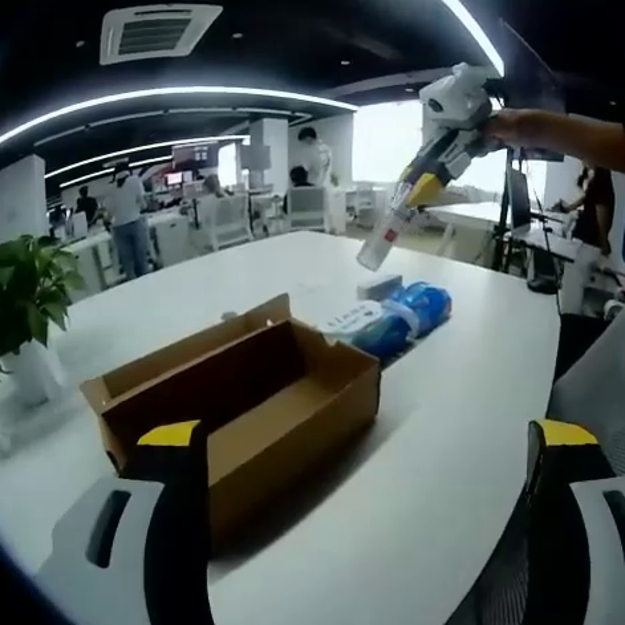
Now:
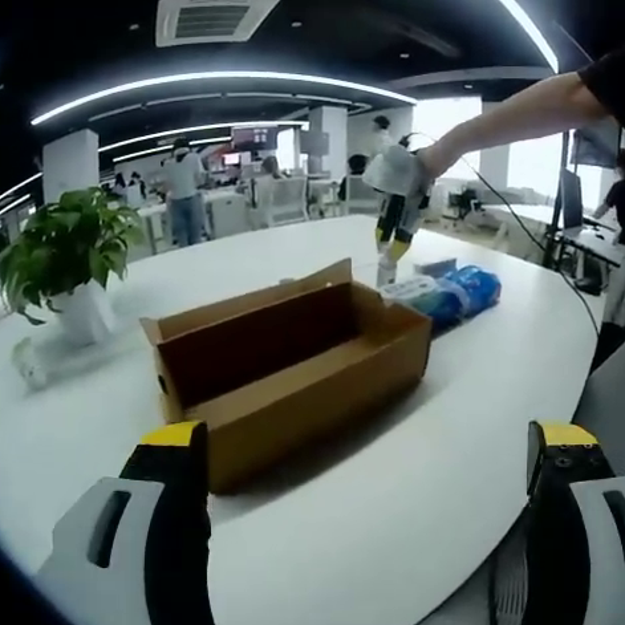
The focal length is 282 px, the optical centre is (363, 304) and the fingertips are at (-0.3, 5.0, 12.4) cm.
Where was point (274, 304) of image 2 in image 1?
[217, 351]
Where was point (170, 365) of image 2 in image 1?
[118, 435]
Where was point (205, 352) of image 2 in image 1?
[151, 414]
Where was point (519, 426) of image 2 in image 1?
[486, 452]
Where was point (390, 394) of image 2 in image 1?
[346, 439]
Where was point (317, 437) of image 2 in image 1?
[278, 494]
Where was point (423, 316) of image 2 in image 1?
[369, 356]
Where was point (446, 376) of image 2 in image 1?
[402, 408]
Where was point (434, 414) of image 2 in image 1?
[395, 453]
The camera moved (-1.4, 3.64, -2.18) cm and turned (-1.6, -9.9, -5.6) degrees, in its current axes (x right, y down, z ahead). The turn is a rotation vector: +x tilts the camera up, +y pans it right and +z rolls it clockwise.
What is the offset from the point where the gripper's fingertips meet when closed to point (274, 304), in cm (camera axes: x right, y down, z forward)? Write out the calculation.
Same point in image 1: (217, 351)
Lens distortion: too large to triangulate
Depth ≈ 34.6 cm
Right of the camera ≈ -11.3 cm
Down from the camera ≈ 0.0 cm
Offset = (right, down, depth) - fingertips = (-11.3, 0.0, 34.6) - (-0.3, 5.0, 12.4) = (-11.0, -5.0, 22.2) cm
Would closing now pinch that exact spot? no
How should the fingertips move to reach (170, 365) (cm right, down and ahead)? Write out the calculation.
Same point in image 1: (118, 435)
Lens distortion: too large to triangulate
Depth ≈ 26.9 cm
Right of the camera ≈ -22.7 cm
Down from the camera ≈ 7.2 cm
Offset = (right, down, depth) - fingertips = (-22.7, 7.2, 26.9) - (-0.3, 5.0, 12.4) = (-22.4, 2.2, 14.5) cm
Would closing now pinch that exact spot? no
